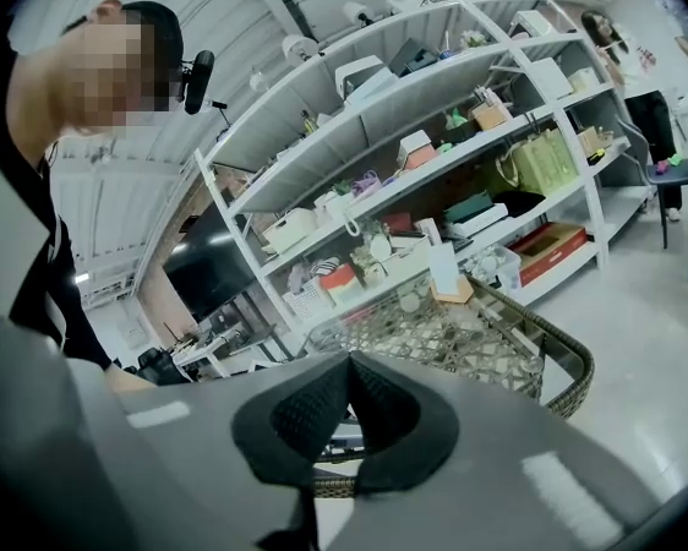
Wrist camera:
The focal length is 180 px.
- The table at (451,338) — depth in millimeters? If it isn't there, say "skip".
- 327 mm
